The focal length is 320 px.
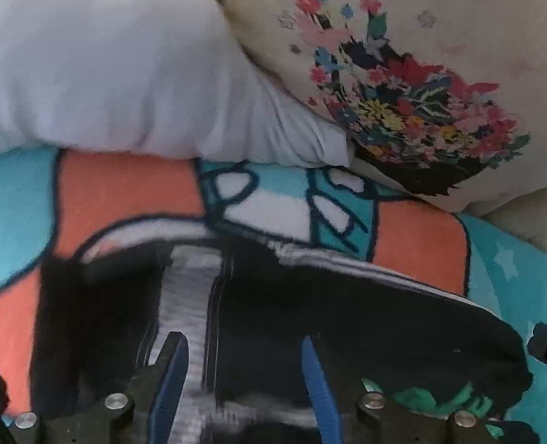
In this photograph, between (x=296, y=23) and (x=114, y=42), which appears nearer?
(x=114, y=42)

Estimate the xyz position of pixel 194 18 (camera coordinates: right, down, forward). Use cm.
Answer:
(-4.4, -12.5, 15.7)

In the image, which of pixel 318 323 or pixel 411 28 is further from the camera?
pixel 318 323

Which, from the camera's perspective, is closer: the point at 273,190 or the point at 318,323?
the point at 318,323

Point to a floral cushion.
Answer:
(428, 57)

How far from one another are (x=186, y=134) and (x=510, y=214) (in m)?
0.426

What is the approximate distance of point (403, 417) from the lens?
0.207 feet

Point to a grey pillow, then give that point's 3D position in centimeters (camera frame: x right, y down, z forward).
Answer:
(68, 62), at (-11.5, -9.8, 13.8)

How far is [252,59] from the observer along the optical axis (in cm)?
21.5

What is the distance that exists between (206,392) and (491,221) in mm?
424

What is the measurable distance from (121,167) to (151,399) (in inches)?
8.83

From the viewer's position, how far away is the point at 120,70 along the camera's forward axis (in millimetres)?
154

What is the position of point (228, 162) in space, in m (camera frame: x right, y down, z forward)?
(-0.039, -0.053, 0.274)

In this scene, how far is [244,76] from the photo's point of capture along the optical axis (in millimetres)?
204

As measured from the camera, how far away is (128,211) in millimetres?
230

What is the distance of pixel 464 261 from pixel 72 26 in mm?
392

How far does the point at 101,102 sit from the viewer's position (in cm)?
16.6

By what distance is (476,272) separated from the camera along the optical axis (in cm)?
29.9

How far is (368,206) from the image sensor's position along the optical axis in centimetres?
29.0
